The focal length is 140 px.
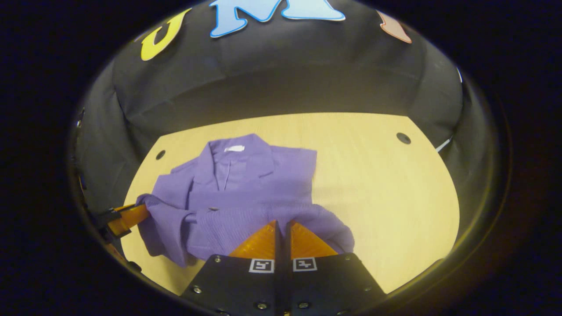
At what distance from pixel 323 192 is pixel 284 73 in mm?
357

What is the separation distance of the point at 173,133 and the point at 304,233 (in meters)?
0.682

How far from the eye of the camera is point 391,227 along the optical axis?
0.541ft

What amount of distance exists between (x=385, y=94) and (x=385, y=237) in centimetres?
47.7

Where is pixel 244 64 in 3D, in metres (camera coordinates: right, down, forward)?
(-0.102, -0.305, 0.292)

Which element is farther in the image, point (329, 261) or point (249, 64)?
point (249, 64)

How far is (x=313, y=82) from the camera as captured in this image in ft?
1.111

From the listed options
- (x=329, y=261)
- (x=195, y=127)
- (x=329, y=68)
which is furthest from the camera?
(x=195, y=127)

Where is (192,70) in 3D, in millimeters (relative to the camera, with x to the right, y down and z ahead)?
(-287, -329, 286)

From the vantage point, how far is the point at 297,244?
3.67 inches

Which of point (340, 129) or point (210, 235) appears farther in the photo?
point (340, 129)

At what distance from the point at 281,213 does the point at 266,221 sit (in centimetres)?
2.1

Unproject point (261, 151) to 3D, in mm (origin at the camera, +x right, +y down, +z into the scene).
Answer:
(-46, -27, 317)

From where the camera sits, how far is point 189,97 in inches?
14.61

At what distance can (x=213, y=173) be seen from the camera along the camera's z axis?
294 millimetres

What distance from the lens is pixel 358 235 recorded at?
0.571 feet

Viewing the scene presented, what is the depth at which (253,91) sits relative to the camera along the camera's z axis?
0.373 metres

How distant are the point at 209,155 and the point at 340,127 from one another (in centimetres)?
36.7

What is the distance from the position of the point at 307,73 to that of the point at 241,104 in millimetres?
233

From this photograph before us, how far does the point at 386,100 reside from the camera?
34.8cm

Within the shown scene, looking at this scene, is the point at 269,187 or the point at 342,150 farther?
the point at 342,150

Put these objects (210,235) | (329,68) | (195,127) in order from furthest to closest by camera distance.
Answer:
1. (195,127)
2. (329,68)
3. (210,235)

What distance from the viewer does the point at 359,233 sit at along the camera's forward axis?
6.91 inches
